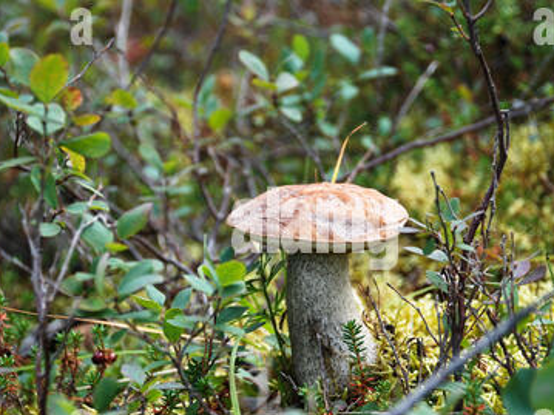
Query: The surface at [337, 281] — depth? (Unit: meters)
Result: 0.440 m
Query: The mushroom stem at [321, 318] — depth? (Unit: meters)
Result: 0.439 m
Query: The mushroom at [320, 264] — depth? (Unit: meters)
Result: 0.434 m
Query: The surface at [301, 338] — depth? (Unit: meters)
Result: 0.441 m
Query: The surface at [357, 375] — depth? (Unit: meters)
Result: 0.445 m
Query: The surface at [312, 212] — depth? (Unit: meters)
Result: 0.395 m
